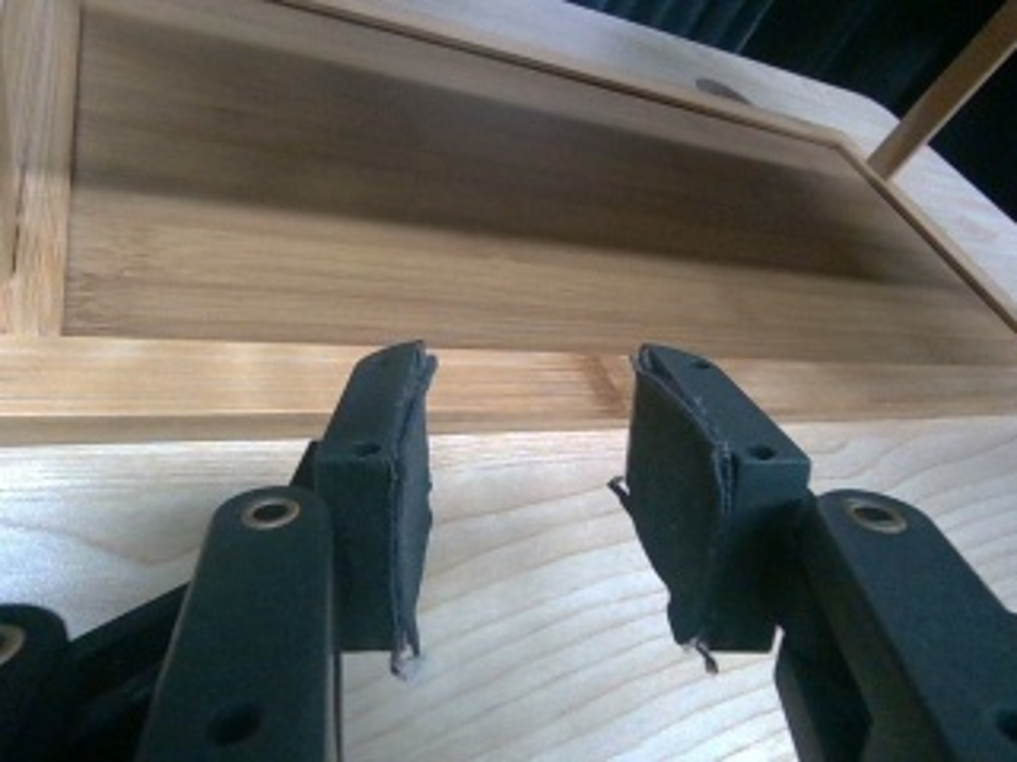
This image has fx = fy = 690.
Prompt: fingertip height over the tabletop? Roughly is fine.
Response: 51 millimeters

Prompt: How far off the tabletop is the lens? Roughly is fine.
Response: 129 millimeters

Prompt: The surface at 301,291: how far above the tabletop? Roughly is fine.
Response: 0 millimeters

